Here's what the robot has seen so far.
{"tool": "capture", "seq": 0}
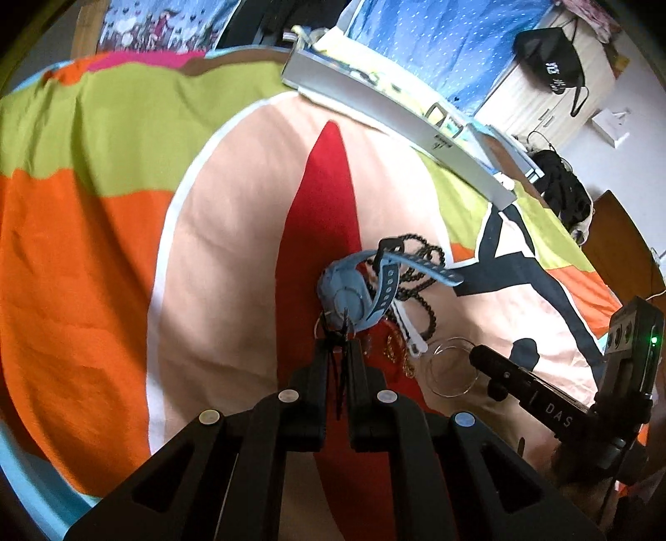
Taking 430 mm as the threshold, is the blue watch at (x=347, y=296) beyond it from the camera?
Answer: no
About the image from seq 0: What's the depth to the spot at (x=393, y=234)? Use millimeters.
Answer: 243 mm
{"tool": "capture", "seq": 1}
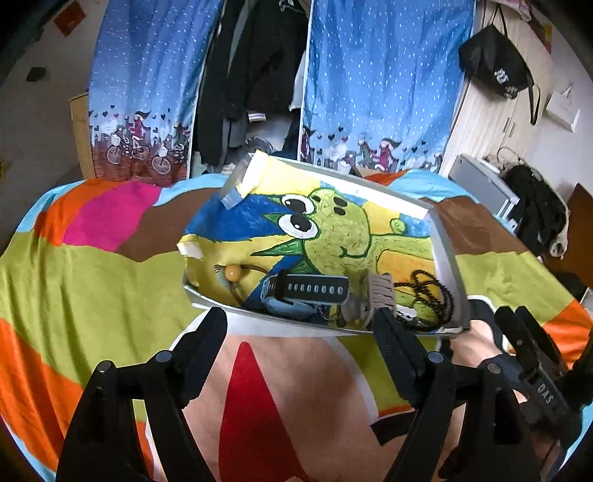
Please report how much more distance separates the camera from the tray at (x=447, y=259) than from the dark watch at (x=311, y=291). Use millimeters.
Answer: 158 mm
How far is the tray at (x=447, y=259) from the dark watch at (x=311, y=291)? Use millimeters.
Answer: 281 mm
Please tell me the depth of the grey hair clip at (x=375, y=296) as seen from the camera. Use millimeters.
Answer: 206 mm
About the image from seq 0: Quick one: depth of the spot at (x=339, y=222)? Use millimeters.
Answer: 210 mm
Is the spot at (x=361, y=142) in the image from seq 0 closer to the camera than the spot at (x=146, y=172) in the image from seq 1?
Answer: yes
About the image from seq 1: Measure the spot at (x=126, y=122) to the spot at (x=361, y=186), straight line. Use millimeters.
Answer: 1010 mm
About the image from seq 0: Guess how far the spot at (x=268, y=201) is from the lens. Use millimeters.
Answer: 172 mm
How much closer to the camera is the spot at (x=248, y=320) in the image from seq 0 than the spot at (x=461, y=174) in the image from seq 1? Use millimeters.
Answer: 684 mm
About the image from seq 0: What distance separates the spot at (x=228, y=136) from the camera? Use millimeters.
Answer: 156 mm
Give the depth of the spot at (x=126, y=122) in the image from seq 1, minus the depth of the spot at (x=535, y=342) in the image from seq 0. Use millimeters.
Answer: 362 mm
